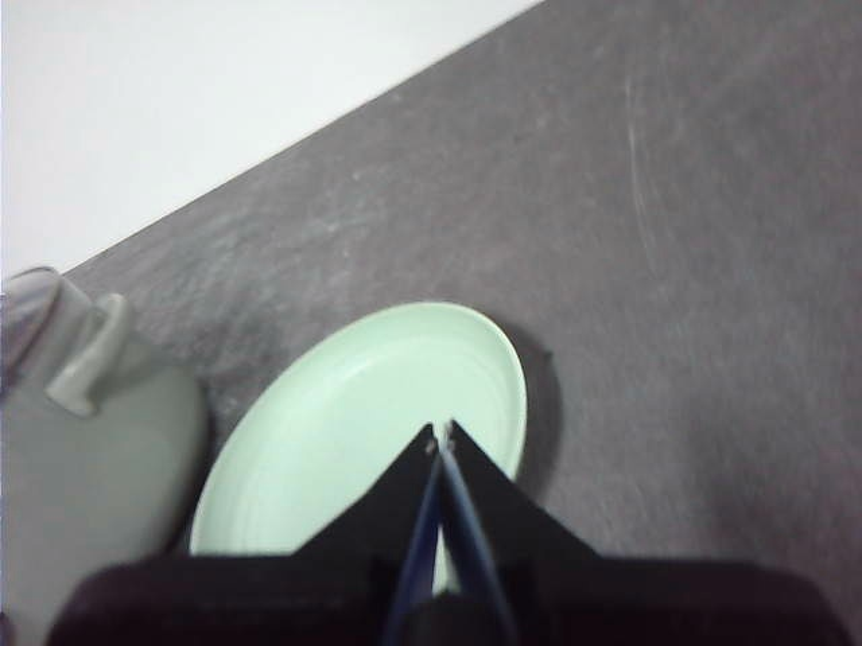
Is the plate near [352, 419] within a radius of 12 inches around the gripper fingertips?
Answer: yes
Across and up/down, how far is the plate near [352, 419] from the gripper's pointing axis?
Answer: 2.1 inches left, 4.4 inches down
